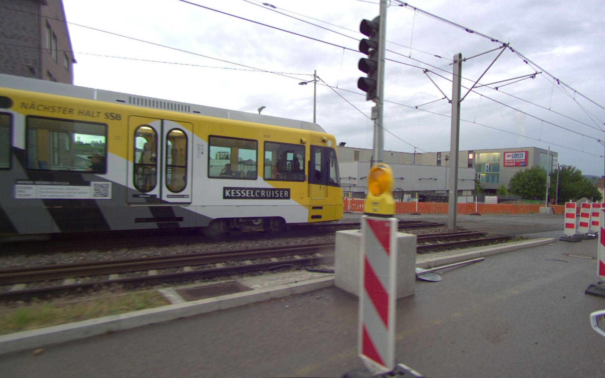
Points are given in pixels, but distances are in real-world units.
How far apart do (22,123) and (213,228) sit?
15.9 ft

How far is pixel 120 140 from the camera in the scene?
7549 millimetres

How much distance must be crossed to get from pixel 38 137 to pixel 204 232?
17.0 ft

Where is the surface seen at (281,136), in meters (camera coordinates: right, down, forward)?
(-0.74, -1.67, 9.81)

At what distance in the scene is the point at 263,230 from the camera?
10176 mm

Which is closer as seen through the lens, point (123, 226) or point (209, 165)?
point (209, 165)

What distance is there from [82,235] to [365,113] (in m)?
7.79

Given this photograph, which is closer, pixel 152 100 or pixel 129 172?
pixel 129 172

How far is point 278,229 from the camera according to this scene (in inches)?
414

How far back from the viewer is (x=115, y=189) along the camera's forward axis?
24.7ft

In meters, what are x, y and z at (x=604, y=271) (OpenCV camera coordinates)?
(4.63, 1.19, 4.80)

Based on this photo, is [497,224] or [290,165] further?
[497,224]

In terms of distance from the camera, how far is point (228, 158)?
37.3 ft

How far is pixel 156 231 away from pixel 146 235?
518mm

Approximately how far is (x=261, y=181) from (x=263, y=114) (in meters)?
2.10

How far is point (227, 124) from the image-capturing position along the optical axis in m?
8.91

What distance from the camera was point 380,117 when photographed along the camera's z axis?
4444 millimetres

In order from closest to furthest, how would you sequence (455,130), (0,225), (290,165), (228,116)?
(0,225) → (228,116) → (290,165) → (455,130)

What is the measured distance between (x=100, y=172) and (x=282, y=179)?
486 centimetres

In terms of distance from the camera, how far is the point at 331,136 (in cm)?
1094

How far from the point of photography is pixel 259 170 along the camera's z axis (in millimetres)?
9452

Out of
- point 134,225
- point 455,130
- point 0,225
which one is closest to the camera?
point 0,225

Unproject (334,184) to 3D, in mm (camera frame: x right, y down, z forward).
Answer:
(1046, -226, 11088)
